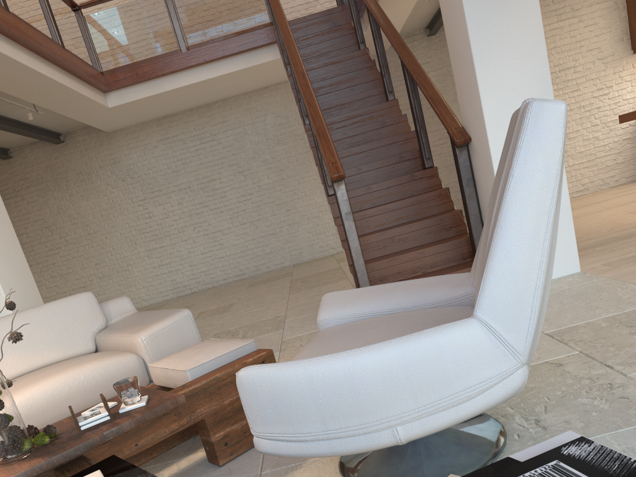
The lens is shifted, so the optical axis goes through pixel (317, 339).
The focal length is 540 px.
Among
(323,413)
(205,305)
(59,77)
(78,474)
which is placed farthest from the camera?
(205,305)

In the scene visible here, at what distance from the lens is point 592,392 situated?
6.36 ft

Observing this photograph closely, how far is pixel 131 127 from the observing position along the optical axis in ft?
28.8

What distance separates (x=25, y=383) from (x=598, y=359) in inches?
104

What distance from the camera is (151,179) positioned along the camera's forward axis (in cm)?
899

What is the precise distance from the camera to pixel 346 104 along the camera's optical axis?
5.76 m

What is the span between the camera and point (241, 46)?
7.17 meters

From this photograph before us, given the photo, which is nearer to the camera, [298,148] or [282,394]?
[282,394]

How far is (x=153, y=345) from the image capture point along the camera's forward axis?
9.71ft

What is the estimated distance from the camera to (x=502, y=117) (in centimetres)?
338

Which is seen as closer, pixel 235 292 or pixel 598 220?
pixel 598 220

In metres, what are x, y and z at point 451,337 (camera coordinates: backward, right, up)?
(-1.36, 0.33, 0.00)

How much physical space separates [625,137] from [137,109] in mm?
6940

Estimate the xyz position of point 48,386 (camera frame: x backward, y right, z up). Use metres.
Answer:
(-2.63, -1.31, -0.23)

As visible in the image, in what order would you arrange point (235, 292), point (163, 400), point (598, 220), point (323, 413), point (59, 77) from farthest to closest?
point (235, 292)
point (59, 77)
point (598, 220)
point (163, 400)
point (323, 413)

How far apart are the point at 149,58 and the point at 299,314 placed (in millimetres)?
4710

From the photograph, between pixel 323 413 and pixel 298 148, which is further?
pixel 298 148

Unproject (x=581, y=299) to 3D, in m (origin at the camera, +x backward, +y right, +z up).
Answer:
(-3.02, 1.47, 0.22)

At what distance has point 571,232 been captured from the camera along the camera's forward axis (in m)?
3.56

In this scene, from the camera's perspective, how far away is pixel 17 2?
5.30 m

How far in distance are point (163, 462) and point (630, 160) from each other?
7903 mm

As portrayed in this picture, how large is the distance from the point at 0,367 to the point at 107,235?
6.62 metres

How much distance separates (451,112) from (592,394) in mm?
2729
